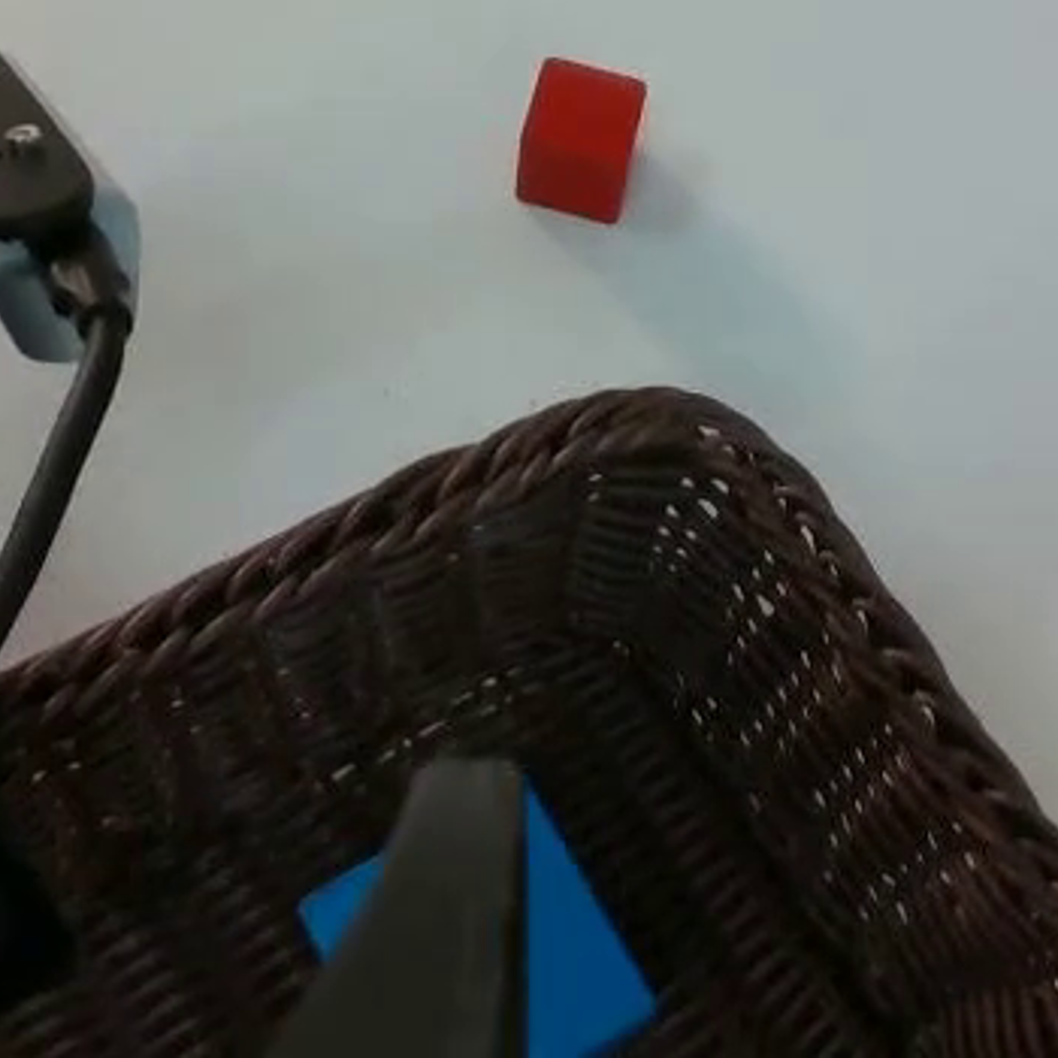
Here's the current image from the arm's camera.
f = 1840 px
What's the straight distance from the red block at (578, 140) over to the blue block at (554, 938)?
21.0cm
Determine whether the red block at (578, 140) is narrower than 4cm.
yes
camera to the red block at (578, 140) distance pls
47.1cm
